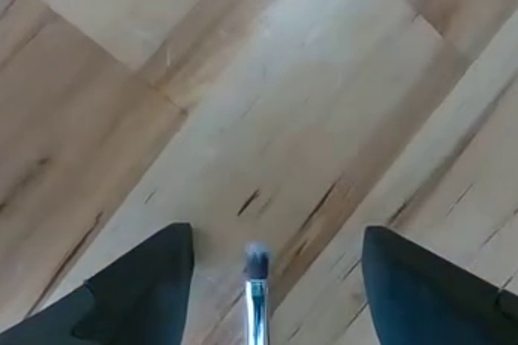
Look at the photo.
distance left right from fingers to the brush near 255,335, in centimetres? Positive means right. -0.7
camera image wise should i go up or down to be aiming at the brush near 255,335 down
